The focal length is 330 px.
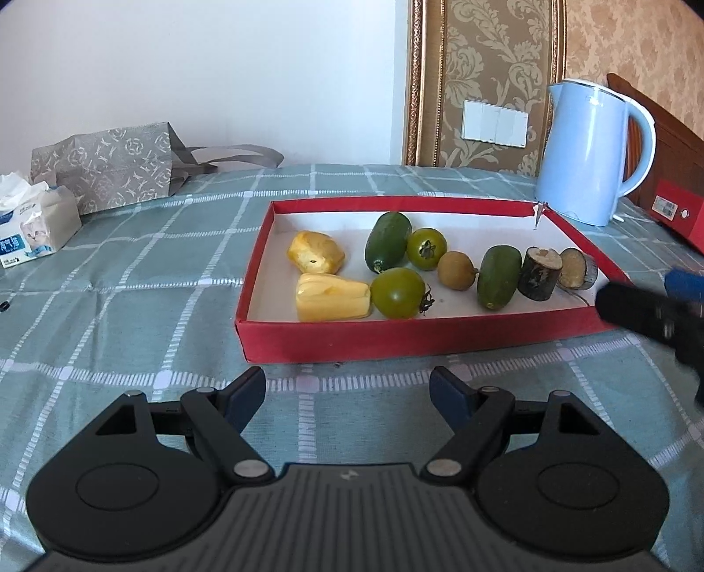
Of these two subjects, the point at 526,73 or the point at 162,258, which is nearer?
the point at 162,258

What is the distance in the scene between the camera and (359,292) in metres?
0.210

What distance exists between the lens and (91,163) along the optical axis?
36.7cm

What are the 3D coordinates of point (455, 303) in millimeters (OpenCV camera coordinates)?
(80, 7, 240)

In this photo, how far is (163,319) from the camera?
21.7 centimetres

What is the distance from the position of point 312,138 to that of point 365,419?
2.250 ft

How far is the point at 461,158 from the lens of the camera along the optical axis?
665 mm

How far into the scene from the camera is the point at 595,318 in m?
0.191

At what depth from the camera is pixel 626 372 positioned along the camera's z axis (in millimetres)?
177

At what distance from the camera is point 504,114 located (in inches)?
23.93

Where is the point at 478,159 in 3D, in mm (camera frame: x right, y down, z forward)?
(297, -306, 670)

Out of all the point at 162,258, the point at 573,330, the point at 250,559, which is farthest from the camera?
the point at 162,258

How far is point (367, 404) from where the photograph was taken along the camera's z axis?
0.171m

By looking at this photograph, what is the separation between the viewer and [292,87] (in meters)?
0.622

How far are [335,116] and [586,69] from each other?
73.9cm

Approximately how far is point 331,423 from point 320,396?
1.8 cm

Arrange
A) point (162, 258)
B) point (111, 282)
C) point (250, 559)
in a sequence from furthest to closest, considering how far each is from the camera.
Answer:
1. point (162, 258)
2. point (111, 282)
3. point (250, 559)

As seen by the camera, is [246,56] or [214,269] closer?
[214,269]

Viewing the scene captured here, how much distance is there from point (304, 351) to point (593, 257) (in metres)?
0.289

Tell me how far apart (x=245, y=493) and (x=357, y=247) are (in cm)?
26.5

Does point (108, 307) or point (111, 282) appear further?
point (111, 282)

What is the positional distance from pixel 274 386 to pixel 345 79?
695mm

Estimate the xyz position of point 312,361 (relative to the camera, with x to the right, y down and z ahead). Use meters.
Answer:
(-0.021, 0.040, 0.190)
